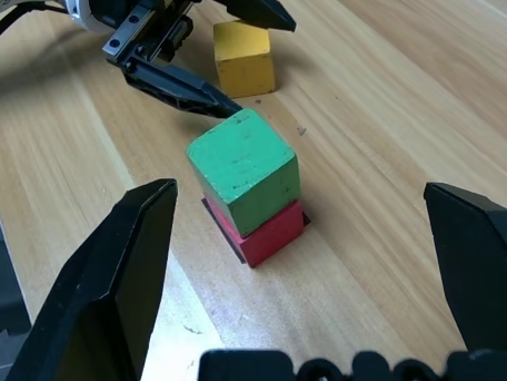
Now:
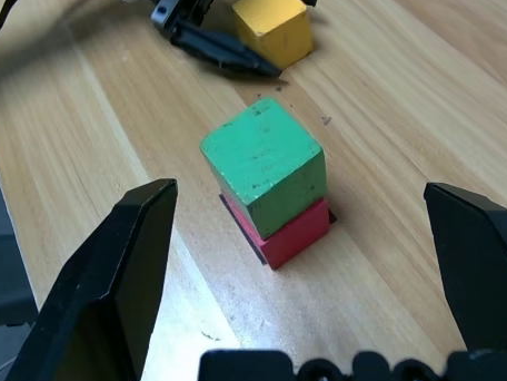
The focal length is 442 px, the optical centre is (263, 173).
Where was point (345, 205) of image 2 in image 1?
[317, 208]
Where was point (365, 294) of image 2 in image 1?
[335, 289]
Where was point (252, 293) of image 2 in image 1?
[232, 289]
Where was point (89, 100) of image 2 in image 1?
[77, 110]
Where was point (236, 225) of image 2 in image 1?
[217, 227]
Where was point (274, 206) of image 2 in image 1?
[252, 206]
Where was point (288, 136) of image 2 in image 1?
[266, 143]
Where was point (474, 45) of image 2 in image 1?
[436, 64]
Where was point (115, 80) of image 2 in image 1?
[102, 91]
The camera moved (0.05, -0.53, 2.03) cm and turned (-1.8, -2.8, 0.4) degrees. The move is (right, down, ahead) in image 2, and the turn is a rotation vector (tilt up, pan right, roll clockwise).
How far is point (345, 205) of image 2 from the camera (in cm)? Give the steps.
In image 1: (317, 208)
Lens distortion: small
Without the rotation = (317, 208) rotated by (1.8, 2.8, -0.4) degrees = (339, 194)
Parallax in y = 194 - 205 = -11 px
Pixels from centre = 194 - 173 = 21 px
Depth = (focal length × move down - pixels from centre × move ahead) / parallax = (442 × (-0.53) - 21 × 2.03) / (-11) = (-234.26 - 42.63) / (-11) = -276.89 / (-11) = 25.2 cm
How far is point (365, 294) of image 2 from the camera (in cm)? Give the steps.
In image 1: (335, 289)
Lens distortion: small
Without the rotation = (335, 289) rotated by (1.8, 2.8, -0.4) degrees = (357, 275)
Parallax in y = 275 - 294 = -19 px
Pixels from centre = 275 - 173 = 102 px
Depth = (focal length × move down - pixels from centre × move ahead) / parallax = (442 × (-0.53) - 102 × 2.03) / (-19) = (-234.26 - 207.06) / (-19) = -441.32 / (-19) = 23.2 cm
